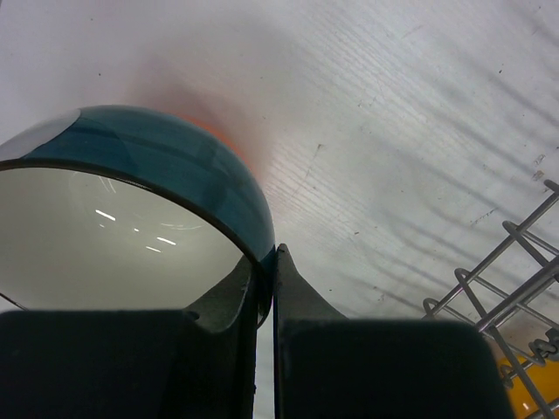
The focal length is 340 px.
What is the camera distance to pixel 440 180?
0.219 metres

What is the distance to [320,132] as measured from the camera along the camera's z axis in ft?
0.665

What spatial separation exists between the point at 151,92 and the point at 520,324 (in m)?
0.331

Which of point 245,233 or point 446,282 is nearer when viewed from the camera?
point 245,233

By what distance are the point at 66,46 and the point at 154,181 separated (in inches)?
5.50

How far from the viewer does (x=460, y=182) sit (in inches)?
8.65

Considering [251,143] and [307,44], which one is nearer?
[307,44]

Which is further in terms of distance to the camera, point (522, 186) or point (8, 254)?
point (522, 186)

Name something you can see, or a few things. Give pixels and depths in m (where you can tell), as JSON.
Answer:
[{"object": "teal-blue bowl", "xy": [175, 166], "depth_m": 0.103}, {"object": "yellow bowl", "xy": [527, 397]}]

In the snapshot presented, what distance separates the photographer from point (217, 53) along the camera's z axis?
0.181 metres

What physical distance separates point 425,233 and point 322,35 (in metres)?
0.147

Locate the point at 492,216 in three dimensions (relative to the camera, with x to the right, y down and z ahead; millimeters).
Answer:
(142, 3, 232)

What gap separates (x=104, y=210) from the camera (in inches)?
6.29

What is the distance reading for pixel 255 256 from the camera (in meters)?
0.113

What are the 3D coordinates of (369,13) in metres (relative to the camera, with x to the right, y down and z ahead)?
(0.043, -0.102, 0.173)

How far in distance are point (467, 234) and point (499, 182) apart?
4.1cm

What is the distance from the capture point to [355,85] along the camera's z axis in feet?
0.622

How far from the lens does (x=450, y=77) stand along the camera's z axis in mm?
188
